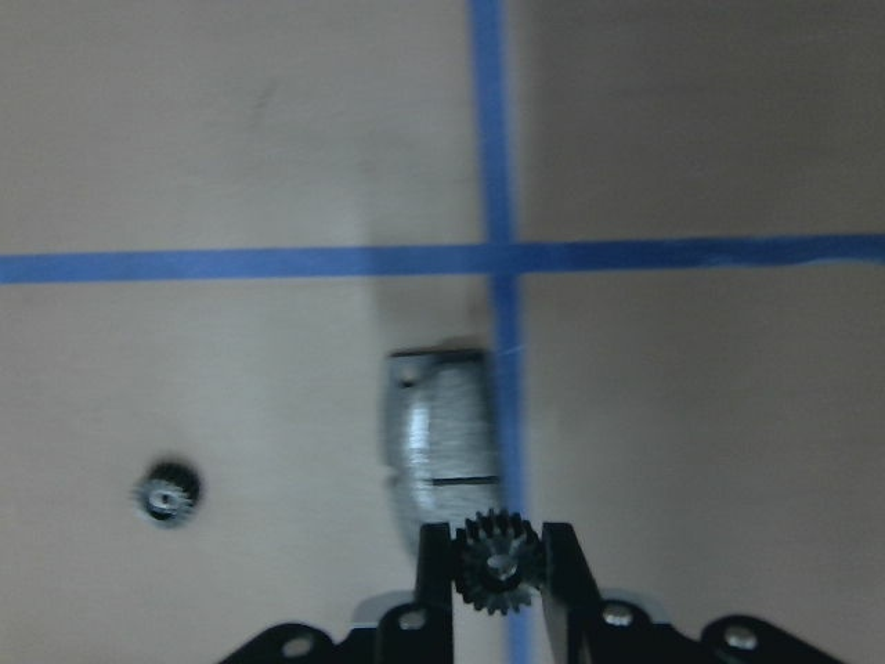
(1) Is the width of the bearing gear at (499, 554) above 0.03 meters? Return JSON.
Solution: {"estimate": false}
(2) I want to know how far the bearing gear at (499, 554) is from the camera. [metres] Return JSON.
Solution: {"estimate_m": 0.143}
